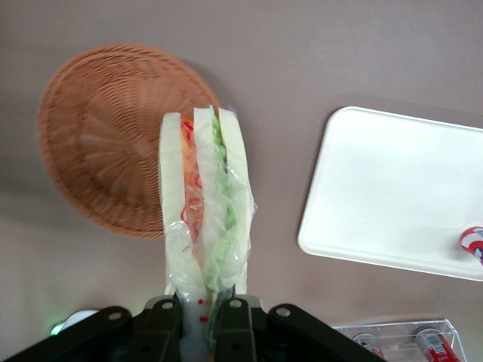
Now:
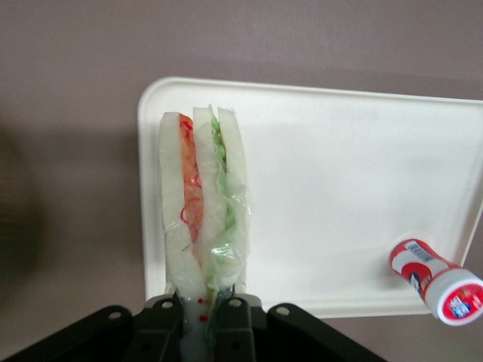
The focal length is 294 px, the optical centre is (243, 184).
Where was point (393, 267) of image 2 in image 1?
[462, 244]
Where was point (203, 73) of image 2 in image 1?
[367, 103]
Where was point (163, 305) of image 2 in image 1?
on the gripper
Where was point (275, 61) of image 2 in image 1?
[412, 100]
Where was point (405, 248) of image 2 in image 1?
[474, 232]
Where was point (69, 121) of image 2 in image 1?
[282, 121]
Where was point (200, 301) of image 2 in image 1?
moved
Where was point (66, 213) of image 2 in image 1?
[263, 174]
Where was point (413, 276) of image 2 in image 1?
[478, 249]
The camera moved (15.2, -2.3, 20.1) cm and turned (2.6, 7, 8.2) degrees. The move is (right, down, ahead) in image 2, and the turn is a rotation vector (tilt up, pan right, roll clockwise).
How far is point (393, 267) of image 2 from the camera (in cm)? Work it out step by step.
Same point in image 1: (462, 244)
Lens distortion: small
Corrected for the turn = (462, 244) rotated by (-2.6, -7, -8.2) degrees = (419, 225)
Disparity in y = 225 − 267 = -42 px
Pixels from centre = 225 − 184 = 41 px
Depth = (focal length × move down − pixels from centre × move ahead) / disparity = (294 × (-2.3) − 41 × 20.1) / (-42) = (-676.2 − 824.1) / (-42) = -1500.3 / (-42) = 35.7 cm
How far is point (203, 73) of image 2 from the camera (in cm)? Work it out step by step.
Same point in image 1: (367, 103)
Lens distortion: small
Corrected for the turn = (367, 103) rotated by (-2.6, -7, -8.2) degrees = (314, 107)
Disparity in x = 314 − 203 = 111 px
Pixels from centre = 314 − 243 = 71 px
Depth = (focal length × move right − pixels from centre × move ahead) / disparity = (294 × 15.2 − 71 × 20.1) / 111 = (4468.8 − 1427.1) / 111 = 3041.7 / 111 = 27.4 cm
